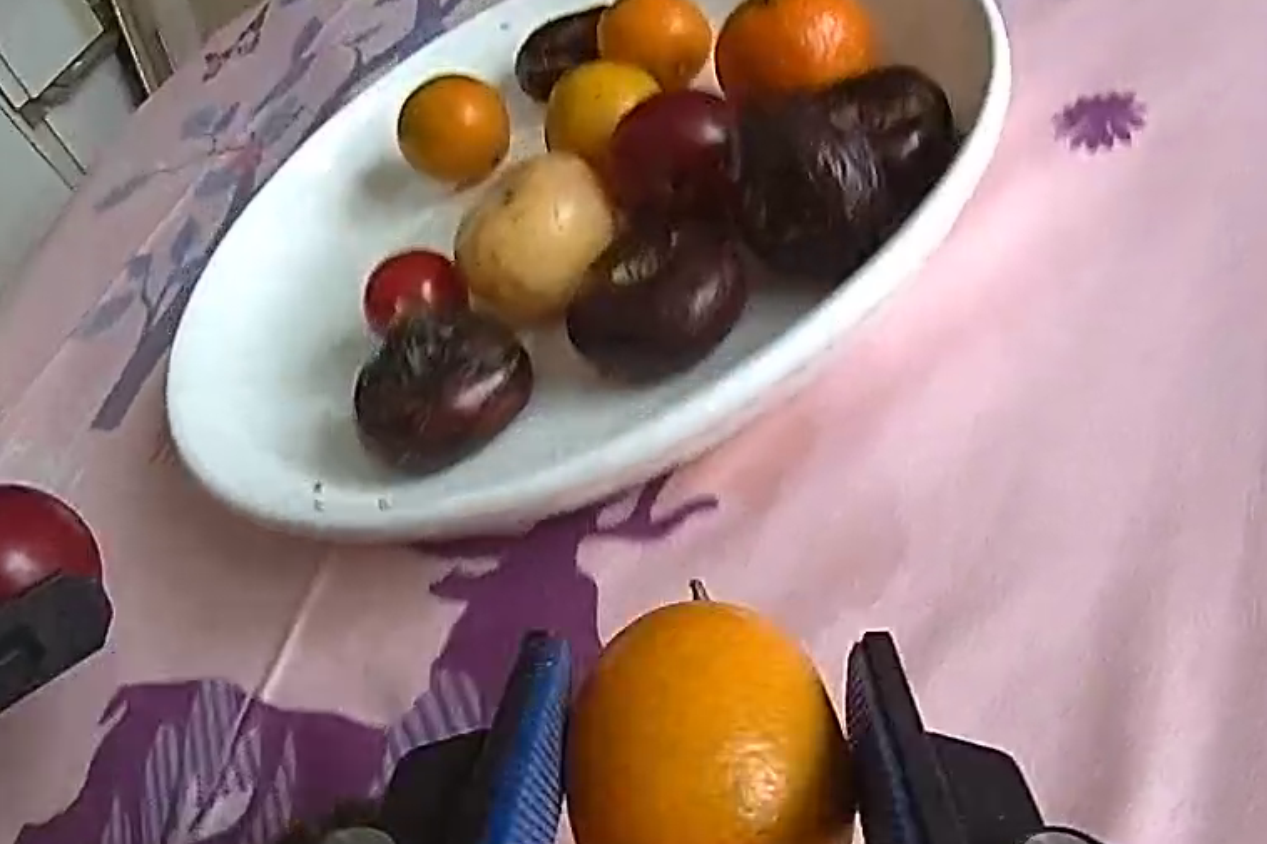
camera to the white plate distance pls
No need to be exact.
305 millimetres from the camera.
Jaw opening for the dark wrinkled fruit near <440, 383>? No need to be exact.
I'd estimate 43 millimetres.
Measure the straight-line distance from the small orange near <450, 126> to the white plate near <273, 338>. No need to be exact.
I get 88 millimetres.
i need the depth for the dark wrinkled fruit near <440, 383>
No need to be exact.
Close to 228 millimetres.
